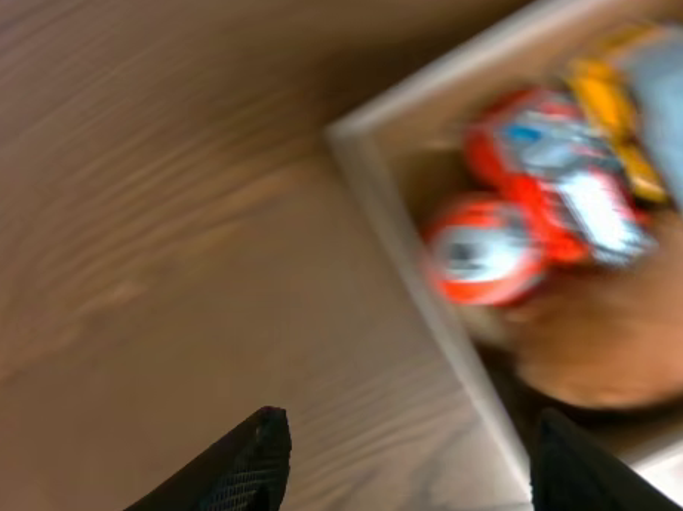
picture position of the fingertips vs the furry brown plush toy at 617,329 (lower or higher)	lower
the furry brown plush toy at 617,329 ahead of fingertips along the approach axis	0.122 m
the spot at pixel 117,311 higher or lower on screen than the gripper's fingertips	higher
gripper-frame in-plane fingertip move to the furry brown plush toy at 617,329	0.104 m right; 0.058 m down
